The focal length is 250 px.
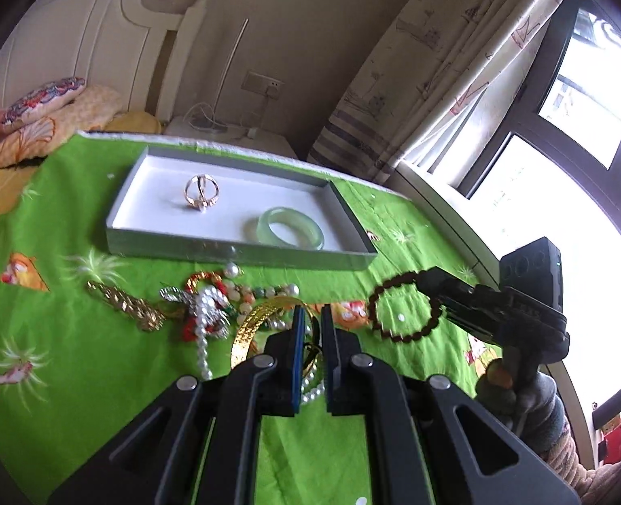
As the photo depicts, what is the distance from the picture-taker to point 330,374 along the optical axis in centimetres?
7.5

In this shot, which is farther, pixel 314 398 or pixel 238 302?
pixel 238 302

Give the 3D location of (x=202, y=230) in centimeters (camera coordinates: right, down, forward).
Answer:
(-11.2, -2.3, 24.2)

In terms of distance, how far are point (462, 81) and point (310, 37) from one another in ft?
2.162

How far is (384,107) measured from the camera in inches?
29.64

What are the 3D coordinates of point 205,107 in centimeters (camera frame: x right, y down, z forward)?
(-42.2, -58.3, 81.5)

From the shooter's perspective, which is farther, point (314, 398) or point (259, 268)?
point (259, 268)

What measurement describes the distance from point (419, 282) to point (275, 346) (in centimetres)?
15.0

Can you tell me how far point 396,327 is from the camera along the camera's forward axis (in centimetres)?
26.2

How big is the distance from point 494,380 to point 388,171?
0.643 metres

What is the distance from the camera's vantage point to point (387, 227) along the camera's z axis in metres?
0.441

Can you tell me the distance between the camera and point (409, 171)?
2.258 ft

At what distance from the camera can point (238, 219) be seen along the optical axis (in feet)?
0.911

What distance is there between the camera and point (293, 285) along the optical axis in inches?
9.02

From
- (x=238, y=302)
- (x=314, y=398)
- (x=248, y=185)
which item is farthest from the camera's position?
(x=248, y=185)

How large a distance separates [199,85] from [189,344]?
1025 millimetres

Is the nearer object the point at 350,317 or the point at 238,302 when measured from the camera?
the point at 238,302

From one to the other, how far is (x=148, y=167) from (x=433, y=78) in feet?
2.712

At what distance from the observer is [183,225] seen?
232mm

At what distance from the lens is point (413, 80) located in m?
0.659

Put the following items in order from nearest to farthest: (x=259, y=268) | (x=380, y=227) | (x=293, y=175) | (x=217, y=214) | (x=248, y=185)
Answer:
(x=259, y=268) → (x=217, y=214) → (x=248, y=185) → (x=293, y=175) → (x=380, y=227)

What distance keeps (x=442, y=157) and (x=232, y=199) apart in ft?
2.646

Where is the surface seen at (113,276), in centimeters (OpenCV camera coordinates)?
(-16.4, 2.0, 15.9)
